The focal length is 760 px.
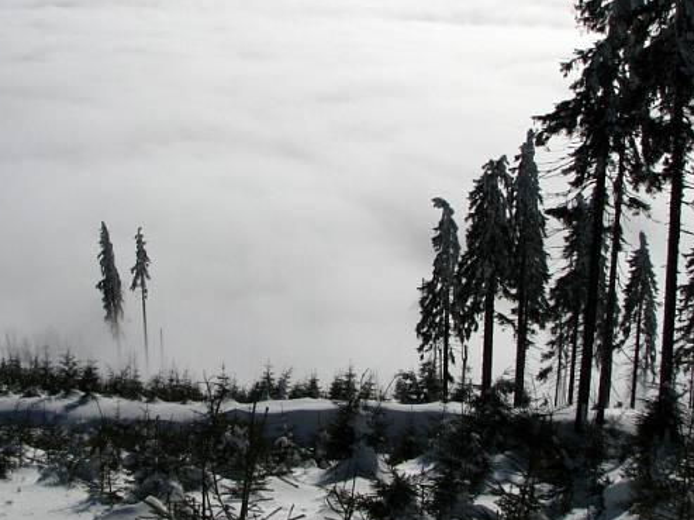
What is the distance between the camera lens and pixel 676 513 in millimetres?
8969

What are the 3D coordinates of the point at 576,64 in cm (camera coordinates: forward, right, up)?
(2130, 628, 539)

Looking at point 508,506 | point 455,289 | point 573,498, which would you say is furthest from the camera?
point 455,289

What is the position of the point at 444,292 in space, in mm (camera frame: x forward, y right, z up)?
(39425, 4909, -1638)

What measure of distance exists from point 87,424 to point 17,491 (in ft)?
30.4

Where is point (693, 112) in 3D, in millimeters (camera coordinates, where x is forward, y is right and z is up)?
(19845, 8723, 3752)

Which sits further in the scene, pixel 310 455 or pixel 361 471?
pixel 310 455

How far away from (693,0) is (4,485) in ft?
60.7

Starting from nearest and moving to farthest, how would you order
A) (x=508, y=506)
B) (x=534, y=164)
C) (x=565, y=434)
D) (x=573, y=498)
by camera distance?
1. (x=508, y=506)
2. (x=573, y=498)
3. (x=565, y=434)
4. (x=534, y=164)

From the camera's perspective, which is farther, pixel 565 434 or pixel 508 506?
pixel 565 434

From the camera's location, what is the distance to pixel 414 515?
34.8 ft

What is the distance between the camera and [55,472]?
1372 centimetres

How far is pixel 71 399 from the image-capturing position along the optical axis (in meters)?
23.9

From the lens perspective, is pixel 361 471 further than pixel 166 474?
Yes

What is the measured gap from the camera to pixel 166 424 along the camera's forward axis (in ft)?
67.3

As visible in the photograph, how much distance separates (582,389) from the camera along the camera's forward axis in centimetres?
2252

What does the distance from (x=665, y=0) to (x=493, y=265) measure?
15.0 meters

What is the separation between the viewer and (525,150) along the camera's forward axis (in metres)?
29.5

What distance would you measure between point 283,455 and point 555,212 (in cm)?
1137

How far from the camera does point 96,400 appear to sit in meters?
22.1

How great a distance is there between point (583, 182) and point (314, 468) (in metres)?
12.0

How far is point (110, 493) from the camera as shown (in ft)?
38.2

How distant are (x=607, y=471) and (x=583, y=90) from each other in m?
10.9
